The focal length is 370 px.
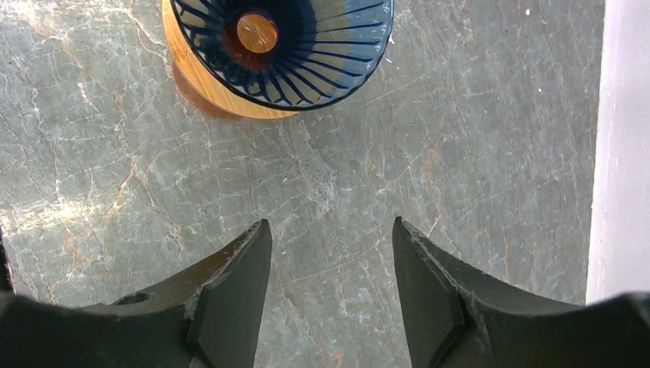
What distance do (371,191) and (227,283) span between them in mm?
322

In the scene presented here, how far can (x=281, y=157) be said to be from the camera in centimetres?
35.9

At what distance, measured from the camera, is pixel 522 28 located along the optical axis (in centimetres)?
45.1

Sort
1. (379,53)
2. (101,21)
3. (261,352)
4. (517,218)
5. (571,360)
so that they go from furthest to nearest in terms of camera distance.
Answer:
1. (517,218)
2. (261,352)
3. (101,21)
4. (379,53)
5. (571,360)

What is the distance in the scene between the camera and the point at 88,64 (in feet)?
0.956

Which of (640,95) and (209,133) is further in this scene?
(640,95)

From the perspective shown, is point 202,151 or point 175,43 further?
point 202,151

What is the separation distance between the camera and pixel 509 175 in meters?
0.476

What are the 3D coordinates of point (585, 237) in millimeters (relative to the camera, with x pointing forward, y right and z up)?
(554, 401, -82)

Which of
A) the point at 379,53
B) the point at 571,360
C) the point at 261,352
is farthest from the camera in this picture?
the point at 261,352

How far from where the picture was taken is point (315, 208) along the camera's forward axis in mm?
380

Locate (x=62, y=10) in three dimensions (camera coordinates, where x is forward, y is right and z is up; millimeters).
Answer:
(281, -196, 129)

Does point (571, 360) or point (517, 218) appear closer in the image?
point (571, 360)

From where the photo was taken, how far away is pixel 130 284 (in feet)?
1.063

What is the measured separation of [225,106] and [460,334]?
6.63 inches

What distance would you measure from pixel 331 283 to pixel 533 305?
34.6cm

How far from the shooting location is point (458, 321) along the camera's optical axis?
70 mm

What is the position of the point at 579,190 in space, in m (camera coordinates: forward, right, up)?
(0.534, 0.376, -0.010)

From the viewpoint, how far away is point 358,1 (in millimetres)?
180

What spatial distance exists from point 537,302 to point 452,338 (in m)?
0.018

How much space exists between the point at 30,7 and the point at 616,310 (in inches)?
14.48

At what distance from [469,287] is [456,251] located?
1.336 ft

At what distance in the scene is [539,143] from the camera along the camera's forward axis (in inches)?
19.27
